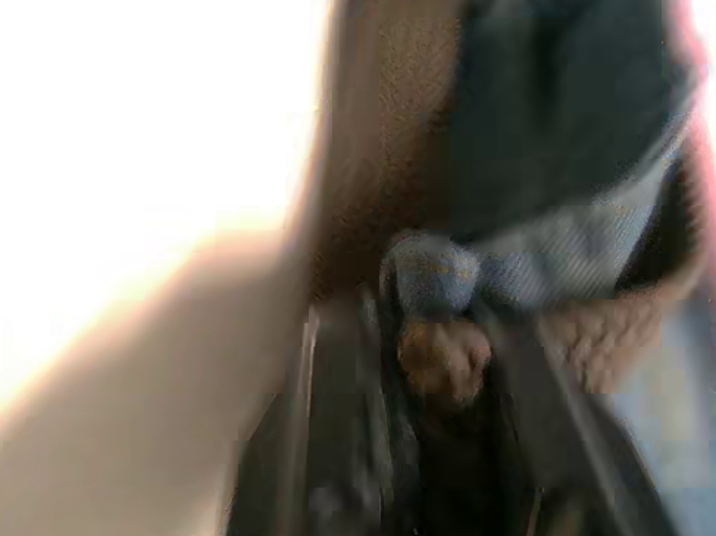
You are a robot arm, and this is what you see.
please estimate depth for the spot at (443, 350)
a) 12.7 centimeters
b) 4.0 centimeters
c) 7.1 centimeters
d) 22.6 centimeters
c
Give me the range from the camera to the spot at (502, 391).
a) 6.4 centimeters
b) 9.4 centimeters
a
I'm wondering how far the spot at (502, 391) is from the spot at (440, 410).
0.9 centimeters.
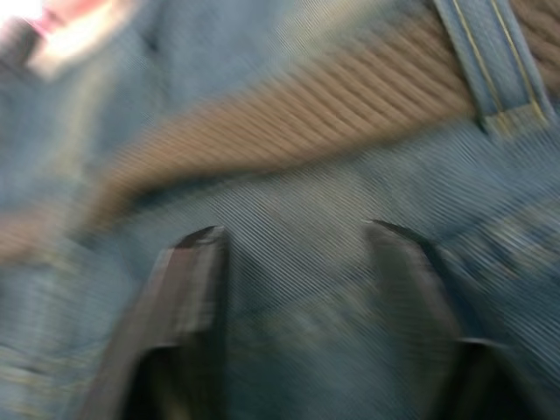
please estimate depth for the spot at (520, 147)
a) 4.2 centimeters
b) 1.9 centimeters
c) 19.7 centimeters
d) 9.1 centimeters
d
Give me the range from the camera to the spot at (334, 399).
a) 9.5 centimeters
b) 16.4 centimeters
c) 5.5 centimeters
a
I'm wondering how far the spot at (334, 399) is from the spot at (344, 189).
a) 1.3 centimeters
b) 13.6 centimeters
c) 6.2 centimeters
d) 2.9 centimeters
c
